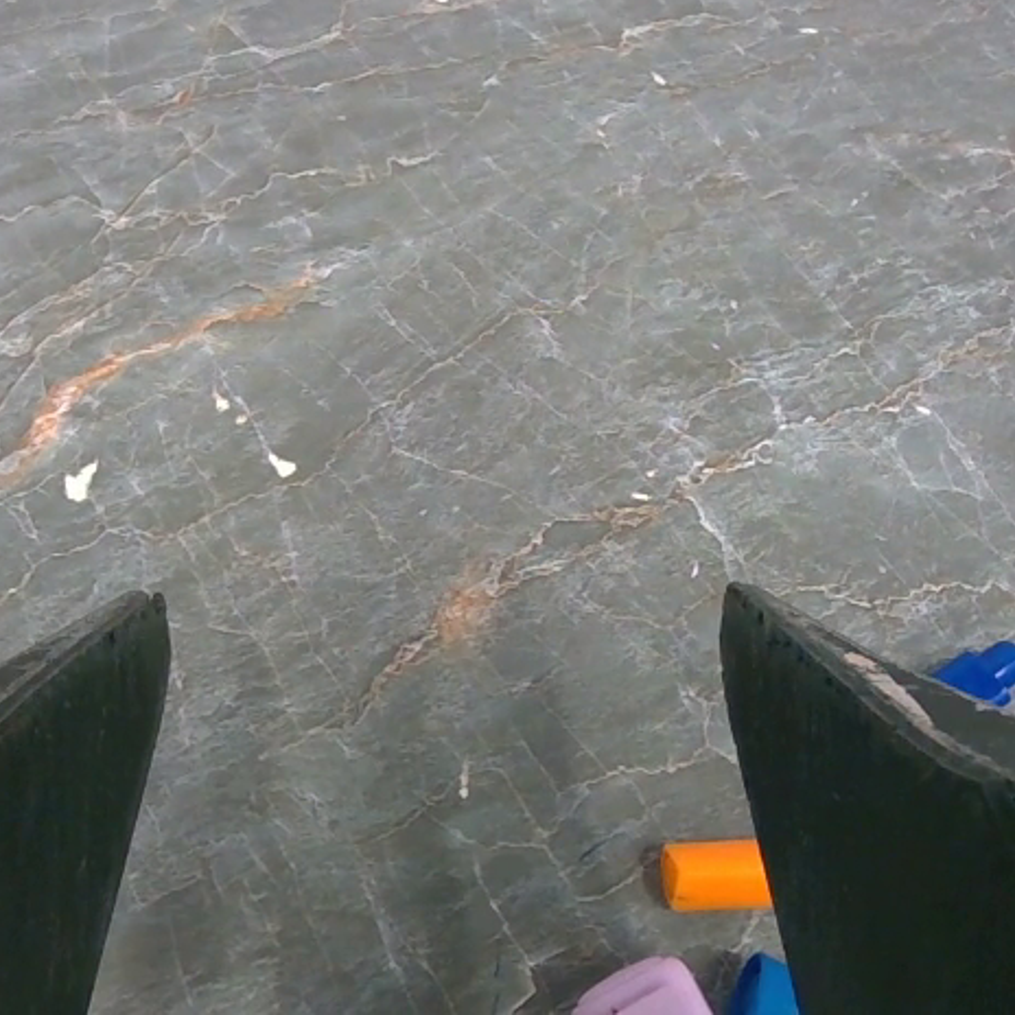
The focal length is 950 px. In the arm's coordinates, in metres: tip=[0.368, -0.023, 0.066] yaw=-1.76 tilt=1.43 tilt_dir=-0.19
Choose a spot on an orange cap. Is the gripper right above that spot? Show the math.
Orange cap: pixel (709, 871)
Where the gripper would land: (448, 722)
Gap right in the image ≈ 0.049 m
Gap up in the image ≈ -0.031 m
Image right, in the arm's axes = (cos(yaw), sin(yaw)) = (cos(-1.76), sin(-1.76)) = (-0.188, -0.982)
Image up, in the arm's axes = (-sin(yaw), cos(yaw)) = (0.982, -0.188)
Move = gap right · image right + gap up · image up = 0.049 · (-0.188, -0.982) + (-0.031) · (0.982, -0.188) = (-0.040, -0.042) m
Target = tip + move = (0.368, -0.023) + (-0.040, -0.042) = (0.328, -0.065) m
Length of the move = √((-0.040)² + (-0.042)²) = 0.058 m
Lined up (within 0.02 m)? 0.058 ≥ 0.02, so no
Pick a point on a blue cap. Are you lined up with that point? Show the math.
Blue cap: pixel (985, 670)
Where the gripper would land: (448, 722)
Gap right in the image ≈ 0.111 m
Gap up in the image ≈ 0.007 m
Image right, in the arm's axes = (cos(yaw), sin(yaw)) = (cos(-1.76), sin(-1.76)) = (-0.188, -0.982)
Image up, in the arm's axes = (-sin(yaw), cos(yaw)) = (0.982, -0.188)
Move = gap right · image right + gap up · image up = 0.111 · (-0.188, -0.982) + 0.007 · (0.982, -0.188) = (-0.014, -0.110) m
Target = tip + move = (0.368, -0.023) + (-0.014, -0.110) = (0.354, -0.133) m
Length of the move = √((-0.014)² + (-0.110)²) = 0.111 m
Lined up (within 0.02 m)? 0.111 ≥ 0.02, so no
